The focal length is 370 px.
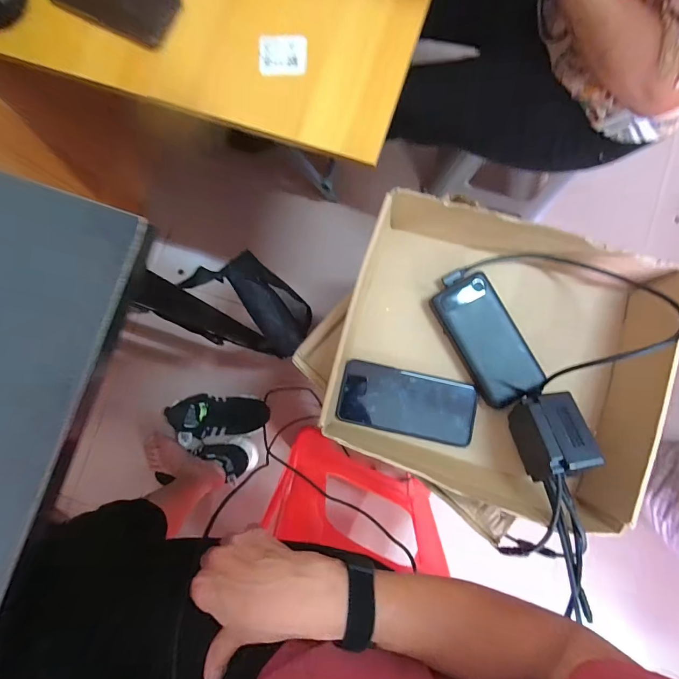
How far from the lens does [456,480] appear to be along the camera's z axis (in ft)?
1.463

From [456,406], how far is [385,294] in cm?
16.3

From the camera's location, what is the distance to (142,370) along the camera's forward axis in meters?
0.864

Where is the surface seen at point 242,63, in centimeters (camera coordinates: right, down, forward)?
(-12.2, -34.8, 46.0)

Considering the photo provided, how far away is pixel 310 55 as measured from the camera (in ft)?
1.520

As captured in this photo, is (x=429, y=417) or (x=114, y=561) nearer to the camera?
(x=429, y=417)

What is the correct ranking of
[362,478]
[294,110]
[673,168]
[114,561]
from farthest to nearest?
[673,168]
[362,478]
[114,561]
[294,110]

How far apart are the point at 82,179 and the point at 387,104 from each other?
25.01 inches

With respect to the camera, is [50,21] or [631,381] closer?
[631,381]

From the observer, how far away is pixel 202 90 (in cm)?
45.5

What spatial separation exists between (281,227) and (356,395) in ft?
2.106

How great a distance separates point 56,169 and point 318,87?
0.543 meters

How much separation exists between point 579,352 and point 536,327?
0.057 metres

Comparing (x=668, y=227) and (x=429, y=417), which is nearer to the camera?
(x=429, y=417)

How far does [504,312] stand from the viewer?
1.436ft

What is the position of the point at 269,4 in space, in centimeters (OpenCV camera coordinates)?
(-8.9, -42.8, 46.6)

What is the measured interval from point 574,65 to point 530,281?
33.0 centimetres

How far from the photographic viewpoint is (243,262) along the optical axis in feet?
2.142

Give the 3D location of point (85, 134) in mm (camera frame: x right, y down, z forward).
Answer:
(-479, -388, 689)

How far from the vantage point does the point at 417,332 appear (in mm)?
468

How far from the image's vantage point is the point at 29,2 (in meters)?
0.475

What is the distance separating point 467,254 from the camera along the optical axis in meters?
0.461

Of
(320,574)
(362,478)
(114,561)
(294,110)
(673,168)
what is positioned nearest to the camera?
(320,574)
